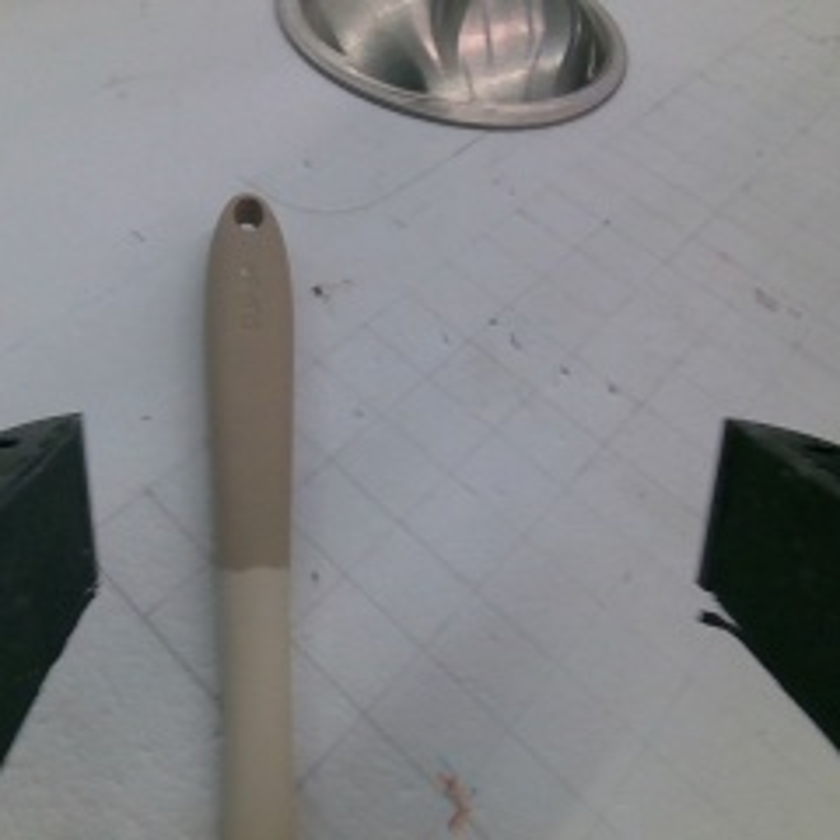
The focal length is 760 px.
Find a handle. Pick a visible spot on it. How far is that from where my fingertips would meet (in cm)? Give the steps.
Where the fingertips would meet: at (387, 469), depth ≈ 11.4 cm
Handle: at (257, 435), depth ≈ 18.4 cm
Forward = object depth − fingertip depth = 18.4 − 11.4 = 7.0 cm
Right of the fingertips ≈ -2.5 cm
Down from the fingertips ≈ -0.4 cm
Distance = √(forward² + right² + down²) = √(7.0² + (-2.5)² + (-0.4)²) = 7.4 cm
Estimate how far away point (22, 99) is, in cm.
25.9
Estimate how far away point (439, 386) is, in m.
0.209
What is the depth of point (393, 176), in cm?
25.8
